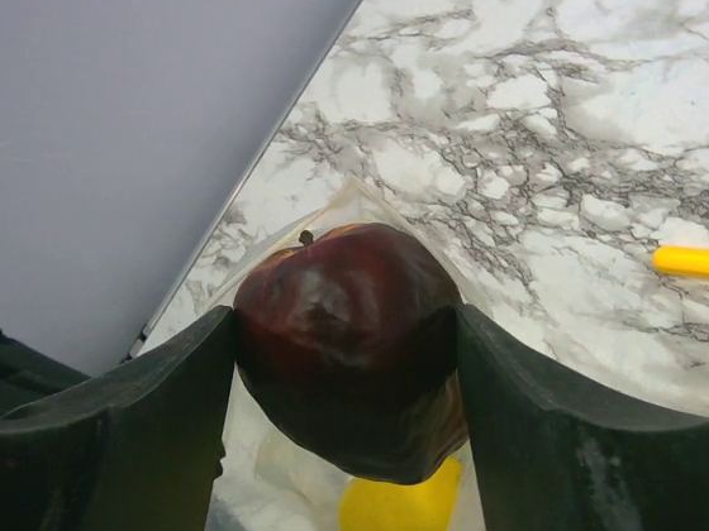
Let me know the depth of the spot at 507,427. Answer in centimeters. 9.5 cm.
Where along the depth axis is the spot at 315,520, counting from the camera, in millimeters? 395 mm.
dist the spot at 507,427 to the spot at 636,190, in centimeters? 33.5 cm.
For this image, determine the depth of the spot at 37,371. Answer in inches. 6.2 in.
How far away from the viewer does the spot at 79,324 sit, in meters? 0.575 m.
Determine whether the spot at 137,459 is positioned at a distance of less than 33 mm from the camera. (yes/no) No.
